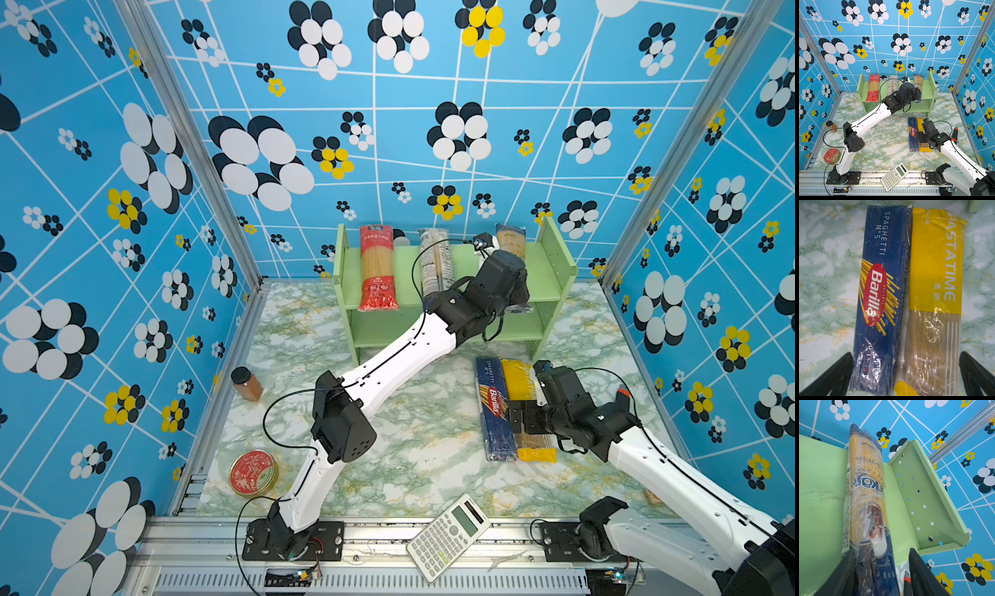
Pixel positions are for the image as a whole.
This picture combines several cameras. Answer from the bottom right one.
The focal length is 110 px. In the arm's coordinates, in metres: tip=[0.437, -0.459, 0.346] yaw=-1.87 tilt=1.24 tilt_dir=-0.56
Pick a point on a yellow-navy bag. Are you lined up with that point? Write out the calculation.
Yellow-navy bag: at (867, 484)
Spot straight below the gripper: (853, 563)
Error right in the image ≈ -0.018 m, ignoring height (the point only appears right of the landing spot because of the viewpoint)
Error up in the image ≈ 0.066 m
Image right, in the arm's axes = (cos(yaw), sin(yaw)) = (cos(-1.87), sin(-1.87)) = (-0.295, -0.956)
Image up, in the arm's axes = (-sin(yaw), cos(yaw)) = (0.956, -0.295)
Move = error right × image right + error up × image up = -0.018 × (-0.295, -0.956) + 0.066 × (0.956, -0.295) = (0.068, -0.002) m
Goal = tip + move = (0.437, -0.459) + (0.068, -0.002) = (0.505, -0.461) m
Length of the move = √(0.068² + (-0.002)²) = 0.068 m
Lined up (within 0.02 m)? 0.068 ≥ 0.02, so no
